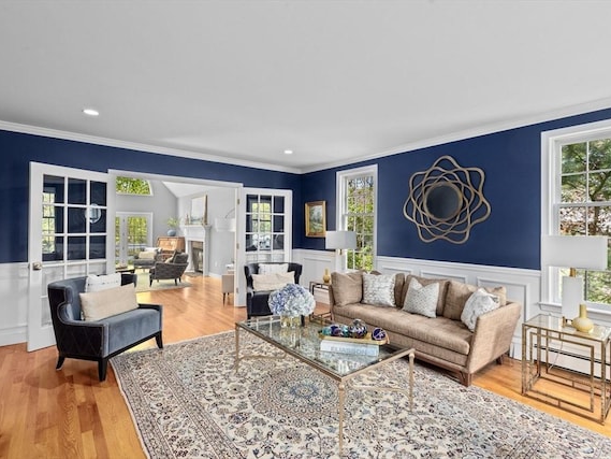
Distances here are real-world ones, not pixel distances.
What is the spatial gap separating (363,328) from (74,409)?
225 centimetres

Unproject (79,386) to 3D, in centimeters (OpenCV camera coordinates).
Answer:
(-192, 133, 281)

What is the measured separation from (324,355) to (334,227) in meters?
3.58

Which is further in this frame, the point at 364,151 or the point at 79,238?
the point at 364,151

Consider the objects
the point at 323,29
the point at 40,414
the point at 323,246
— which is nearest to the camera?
the point at 323,29

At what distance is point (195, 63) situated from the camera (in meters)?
2.37

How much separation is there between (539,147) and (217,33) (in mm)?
3260

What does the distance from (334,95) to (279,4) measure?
125cm

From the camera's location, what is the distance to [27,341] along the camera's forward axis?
143 inches

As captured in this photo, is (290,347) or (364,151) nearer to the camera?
(290,347)

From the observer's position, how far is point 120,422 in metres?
2.30

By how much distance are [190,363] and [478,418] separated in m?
2.52

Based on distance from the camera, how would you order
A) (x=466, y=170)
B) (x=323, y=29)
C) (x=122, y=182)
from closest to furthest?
(x=323, y=29), (x=466, y=170), (x=122, y=182)

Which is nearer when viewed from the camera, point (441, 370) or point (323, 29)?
point (323, 29)

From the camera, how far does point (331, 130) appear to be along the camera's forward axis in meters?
3.97

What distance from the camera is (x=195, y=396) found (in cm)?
263

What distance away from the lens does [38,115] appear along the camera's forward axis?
345 centimetres

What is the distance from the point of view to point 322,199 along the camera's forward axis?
604 centimetres

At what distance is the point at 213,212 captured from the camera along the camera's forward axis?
29.7ft

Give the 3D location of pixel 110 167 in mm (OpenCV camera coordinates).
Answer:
(-2615, -834, 4418)

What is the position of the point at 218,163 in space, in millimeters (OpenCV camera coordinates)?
(-1431, -1079, 5439)

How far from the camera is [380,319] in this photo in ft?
11.6

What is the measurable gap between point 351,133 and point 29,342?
14.2 ft
